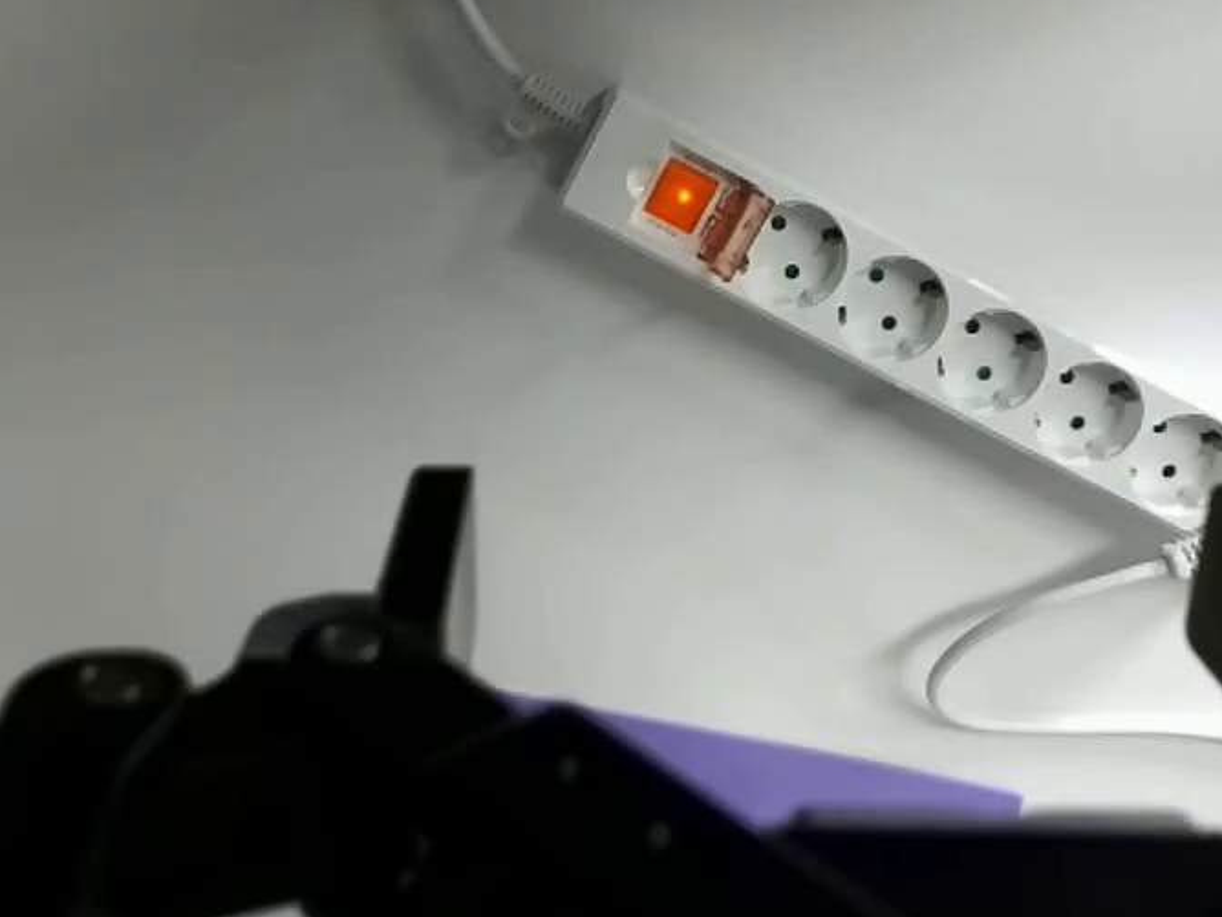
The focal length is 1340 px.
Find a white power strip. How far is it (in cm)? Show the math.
Pixel: (725, 222)
Edges: (909, 390), (969, 277)
Span in pixels = sqrt((969 - 909)^2 + (390 - 277)^2) = 128 px
Physical span: about 4.7 cm
Distance from the camera = focal length * physical span / span in pixels = 1340 * 4.7 / 128 = 49.2 cm
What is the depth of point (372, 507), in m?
0.55
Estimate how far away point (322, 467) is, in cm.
54.0
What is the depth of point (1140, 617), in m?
0.56
